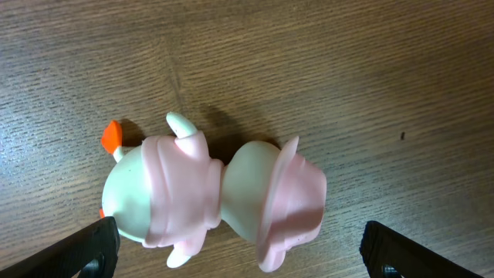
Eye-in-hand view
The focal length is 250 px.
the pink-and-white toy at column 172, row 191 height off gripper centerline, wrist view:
Up 0.5 cm.
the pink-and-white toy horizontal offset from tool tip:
Left 3.1 cm.
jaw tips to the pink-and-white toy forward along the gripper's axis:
1.7 cm.
